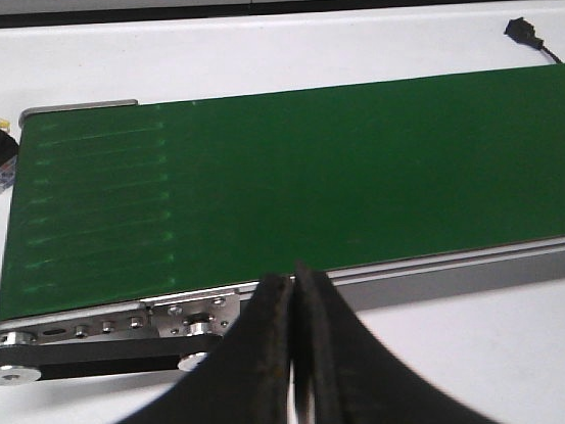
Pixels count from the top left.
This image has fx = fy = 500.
Q1. Give me the depth of pixel [51, 247]. Tell me briefly.
A1. The camera is 11.6 inches from pixel [51, 247].

Q2. Checking: how far is pixel [310, 62] from my camera right now? Tell me briefly.
A2. That's 19.4 inches.

Q3. camera to pixel [349, 356] longer than camera to pixel [58, 309]? Answer yes or no.
A3. No

Q4. Compute the depth of pixel [51, 241] in camera coordinates. Tell me briefly.
A4. Its depth is about 11.7 inches.

Q5. Estimate the camera's range to pixel [402, 236]. Tell me briefly.
A5. 12.2 inches, roughly.

Q6. Pixel [194, 405] — depth? Tell me briefly.
A6. Roughly 2.6 inches.

Q7. Give me the direct distance from pixel [310, 62] to pixel [402, 236]. Tell me briefly.
A7. 9.9 inches or so.

Q8. Could you tell me how far apart pixel [51, 241] and pixel [194, 405] really are? Tell me briefly.
A8. The distance is about 10.3 inches.

